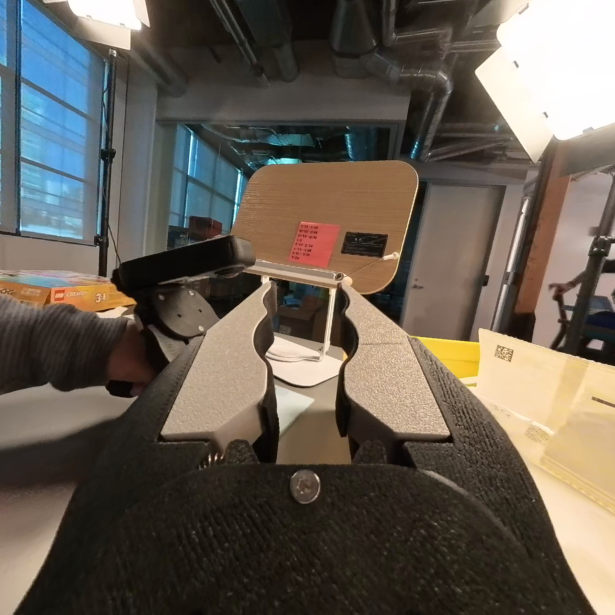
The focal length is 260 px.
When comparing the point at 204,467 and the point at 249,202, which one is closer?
the point at 204,467

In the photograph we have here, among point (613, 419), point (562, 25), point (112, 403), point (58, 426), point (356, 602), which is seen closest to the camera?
point (356, 602)

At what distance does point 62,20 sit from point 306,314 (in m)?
3.670

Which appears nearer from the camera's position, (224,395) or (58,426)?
(224,395)

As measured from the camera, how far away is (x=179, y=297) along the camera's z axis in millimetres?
236

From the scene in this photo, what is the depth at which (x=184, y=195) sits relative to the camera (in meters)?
4.286

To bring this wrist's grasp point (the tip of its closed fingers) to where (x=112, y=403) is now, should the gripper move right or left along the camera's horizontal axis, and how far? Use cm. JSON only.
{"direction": "left", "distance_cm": 20.2}

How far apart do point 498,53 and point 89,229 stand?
3.932m

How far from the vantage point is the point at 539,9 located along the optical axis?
42.2 cm

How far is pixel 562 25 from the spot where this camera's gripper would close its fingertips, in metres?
0.670

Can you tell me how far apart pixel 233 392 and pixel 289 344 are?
0.492m

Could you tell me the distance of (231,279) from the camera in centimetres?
467.1

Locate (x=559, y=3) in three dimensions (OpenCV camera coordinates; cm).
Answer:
(39.5, -47.8, 40.5)

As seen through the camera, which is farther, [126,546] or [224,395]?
[224,395]

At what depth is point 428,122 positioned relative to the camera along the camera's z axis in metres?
2.634

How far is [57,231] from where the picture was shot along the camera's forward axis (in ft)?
9.018

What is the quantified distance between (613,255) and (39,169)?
672.0cm

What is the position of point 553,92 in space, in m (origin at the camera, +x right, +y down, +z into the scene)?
(0.475, -0.416, 0.499)

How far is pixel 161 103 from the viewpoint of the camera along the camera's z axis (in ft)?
10.102

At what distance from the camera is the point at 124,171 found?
3.166m

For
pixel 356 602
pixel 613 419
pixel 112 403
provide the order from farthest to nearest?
pixel 112 403 > pixel 613 419 > pixel 356 602

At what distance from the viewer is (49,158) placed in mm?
2591

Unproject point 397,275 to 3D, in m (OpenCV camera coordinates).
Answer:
(1.415, -0.504, 4.036)

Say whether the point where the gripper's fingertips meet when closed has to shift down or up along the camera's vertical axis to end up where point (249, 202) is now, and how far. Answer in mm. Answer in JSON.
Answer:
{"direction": "up", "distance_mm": 204}

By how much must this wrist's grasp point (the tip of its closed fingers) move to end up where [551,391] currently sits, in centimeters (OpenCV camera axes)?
(17.3, 7.3, 2.9)

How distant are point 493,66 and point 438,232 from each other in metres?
3.636
